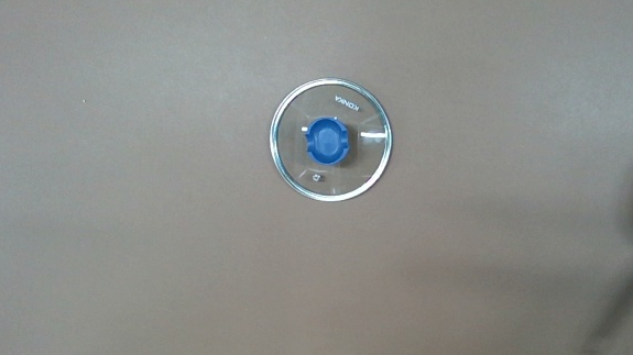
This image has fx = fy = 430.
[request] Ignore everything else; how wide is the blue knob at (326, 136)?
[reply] Looks like 5.2 centimeters.
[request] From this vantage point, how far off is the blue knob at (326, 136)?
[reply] The depth is 55.5 centimeters.
